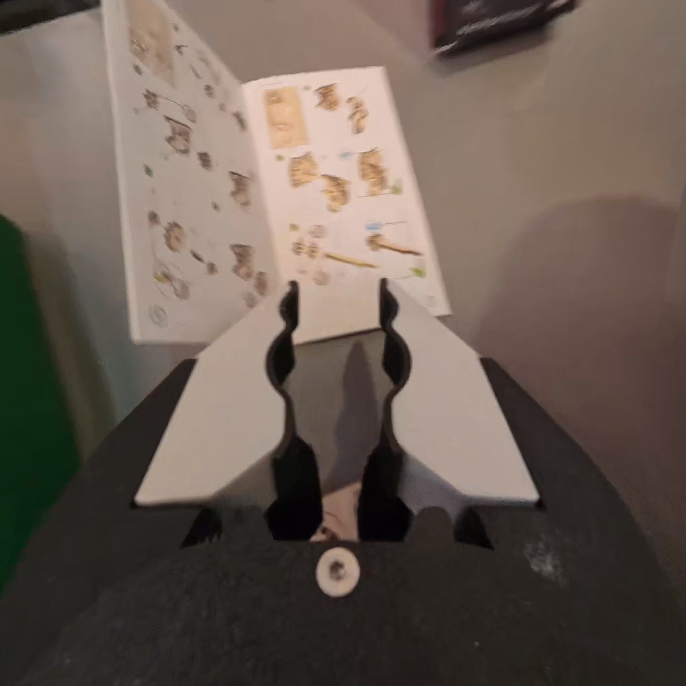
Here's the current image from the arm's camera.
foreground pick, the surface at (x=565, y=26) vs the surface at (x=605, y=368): The surface at (x=605, y=368)
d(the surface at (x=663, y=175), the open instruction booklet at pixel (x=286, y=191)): 236 millimetres
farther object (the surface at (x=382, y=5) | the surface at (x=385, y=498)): The surface at (x=382, y=5)
